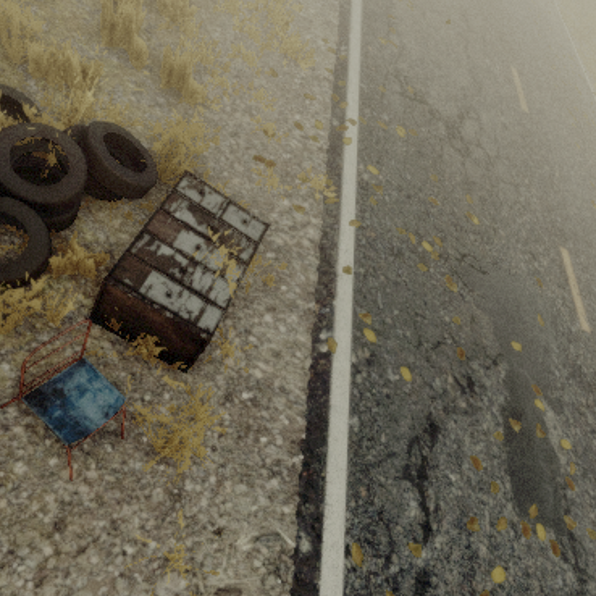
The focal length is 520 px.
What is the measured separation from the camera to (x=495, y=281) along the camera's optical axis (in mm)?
6187

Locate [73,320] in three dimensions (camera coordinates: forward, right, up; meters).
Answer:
(3.57, -1.54, -0.18)

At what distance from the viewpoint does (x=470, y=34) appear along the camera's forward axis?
1054 cm

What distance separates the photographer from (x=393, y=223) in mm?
5857

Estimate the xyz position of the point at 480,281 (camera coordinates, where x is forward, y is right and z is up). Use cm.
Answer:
(604, 212, 15)

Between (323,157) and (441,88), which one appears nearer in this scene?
(323,157)

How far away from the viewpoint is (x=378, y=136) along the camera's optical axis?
22.2 feet

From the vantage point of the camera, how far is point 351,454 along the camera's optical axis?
3885mm

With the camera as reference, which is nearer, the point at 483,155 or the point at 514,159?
the point at 483,155

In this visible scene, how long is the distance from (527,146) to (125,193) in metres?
7.39

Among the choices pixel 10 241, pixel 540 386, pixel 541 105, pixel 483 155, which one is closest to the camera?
pixel 10 241

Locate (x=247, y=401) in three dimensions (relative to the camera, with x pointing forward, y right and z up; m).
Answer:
(3.88, -0.38, -0.81)

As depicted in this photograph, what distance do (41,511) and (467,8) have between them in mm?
12043

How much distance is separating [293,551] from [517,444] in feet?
8.58

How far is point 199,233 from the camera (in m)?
3.88

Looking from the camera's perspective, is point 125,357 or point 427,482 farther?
point 427,482

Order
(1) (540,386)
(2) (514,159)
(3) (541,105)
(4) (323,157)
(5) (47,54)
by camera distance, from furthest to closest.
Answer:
1. (3) (541,105)
2. (2) (514,159)
3. (4) (323,157)
4. (1) (540,386)
5. (5) (47,54)

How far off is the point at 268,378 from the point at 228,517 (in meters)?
1.15

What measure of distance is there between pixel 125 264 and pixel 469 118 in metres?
6.73

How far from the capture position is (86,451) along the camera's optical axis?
10.2 ft

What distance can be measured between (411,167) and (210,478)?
4796 mm

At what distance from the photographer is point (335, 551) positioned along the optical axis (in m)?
3.38

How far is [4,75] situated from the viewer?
449cm
